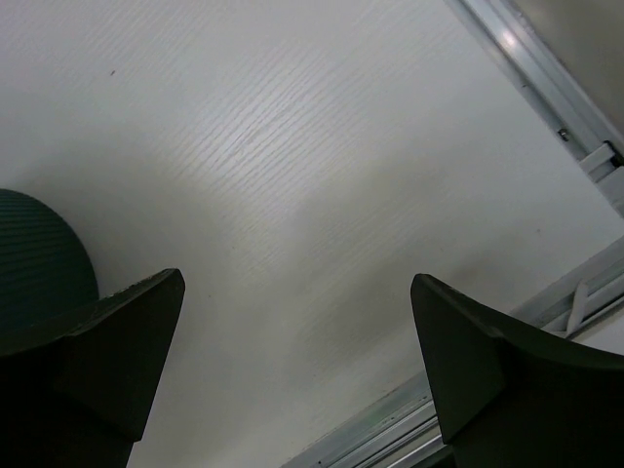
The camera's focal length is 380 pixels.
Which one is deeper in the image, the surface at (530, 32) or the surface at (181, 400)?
The surface at (181, 400)
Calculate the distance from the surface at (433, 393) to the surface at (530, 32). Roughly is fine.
~0.25 metres
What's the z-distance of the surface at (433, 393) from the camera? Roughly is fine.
~0.12 metres
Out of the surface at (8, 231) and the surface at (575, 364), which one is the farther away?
The surface at (8, 231)
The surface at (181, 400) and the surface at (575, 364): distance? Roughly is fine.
~0.29 metres
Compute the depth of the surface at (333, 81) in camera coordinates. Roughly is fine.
~0.25 metres
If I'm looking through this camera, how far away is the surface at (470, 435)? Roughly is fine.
~0.09 metres
